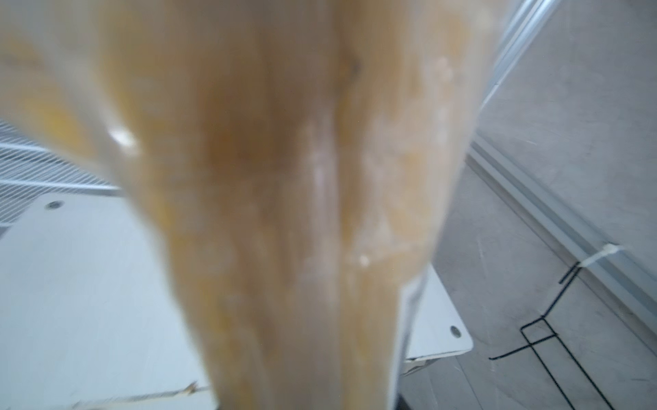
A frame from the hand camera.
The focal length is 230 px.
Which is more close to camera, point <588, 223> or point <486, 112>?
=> Point <588, 223>
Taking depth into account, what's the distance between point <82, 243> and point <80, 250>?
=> About 10 mm
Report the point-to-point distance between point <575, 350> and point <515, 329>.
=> About 67 mm
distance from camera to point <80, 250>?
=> About 235 mm
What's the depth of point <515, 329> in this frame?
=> About 349 mm
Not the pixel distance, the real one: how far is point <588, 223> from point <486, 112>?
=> About 215 mm
